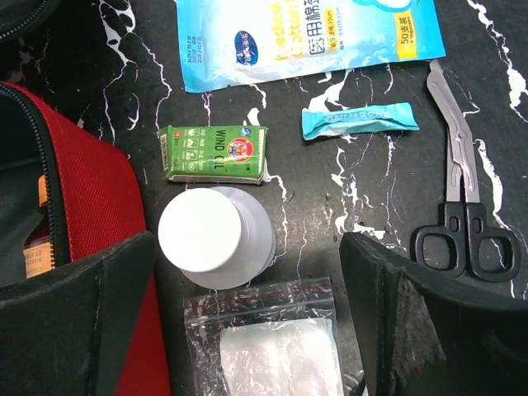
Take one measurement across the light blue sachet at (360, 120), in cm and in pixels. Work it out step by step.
Actual size ~ 7.4 cm
Edge pixels: (302, 124), (414, 117)
Apparent size = sqrt((414 - 302)**2 + (124 - 117)**2) = 112 px
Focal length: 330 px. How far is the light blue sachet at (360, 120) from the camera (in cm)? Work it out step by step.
Distance from the camera = focal length * actual size / apparent size = 330 * 7.4 / 112 = 21.8 cm
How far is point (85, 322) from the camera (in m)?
0.09
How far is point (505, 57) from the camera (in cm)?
21.9
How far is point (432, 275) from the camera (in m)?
0.09
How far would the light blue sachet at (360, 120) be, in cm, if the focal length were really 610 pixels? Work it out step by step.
Distance from the camera = focal length * actual size / apparent size = 610 * 7.4 / 112 = 40.3 cm
